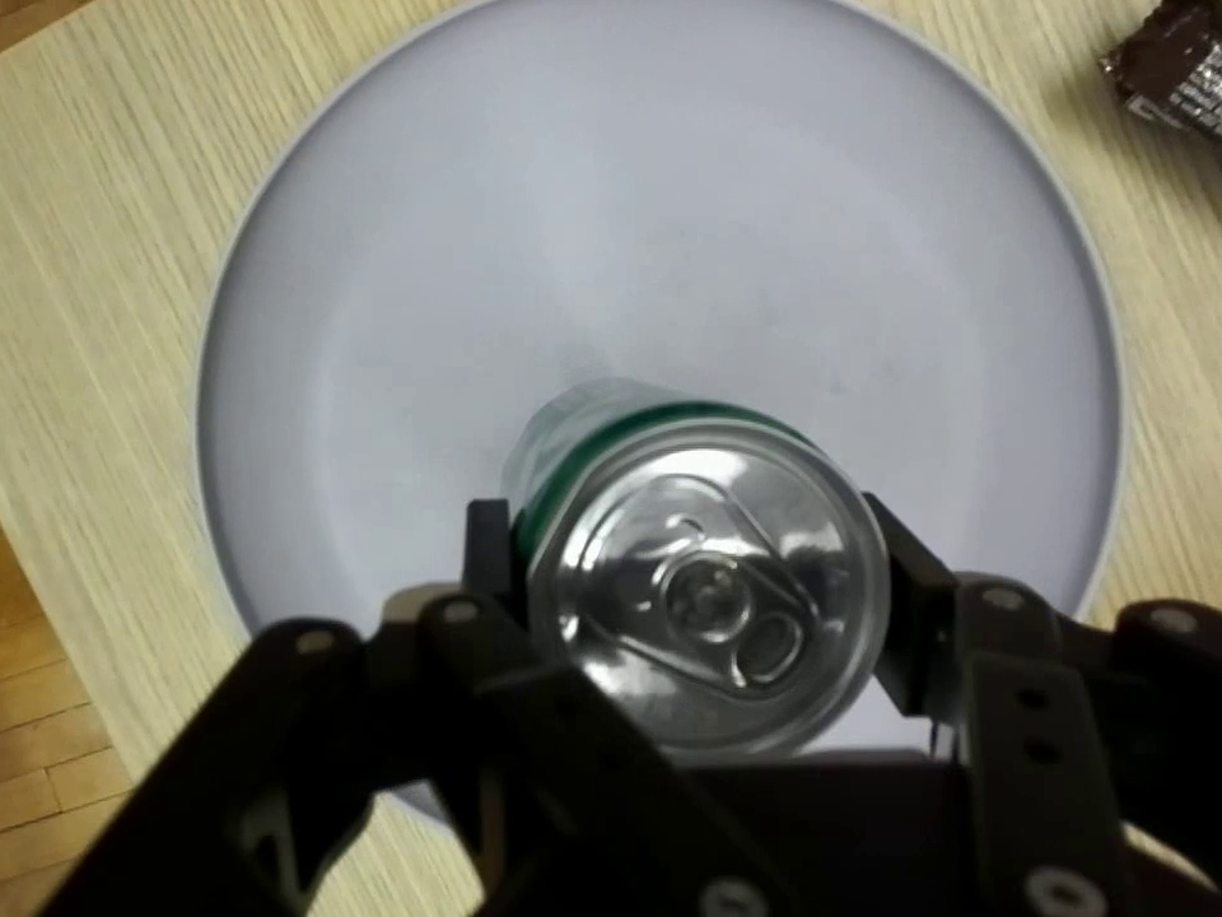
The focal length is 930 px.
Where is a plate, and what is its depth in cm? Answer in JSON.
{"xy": [696, 190], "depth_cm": 27.2}
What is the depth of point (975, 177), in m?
0.26
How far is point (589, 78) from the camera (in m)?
0.27
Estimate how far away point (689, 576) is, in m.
0.14
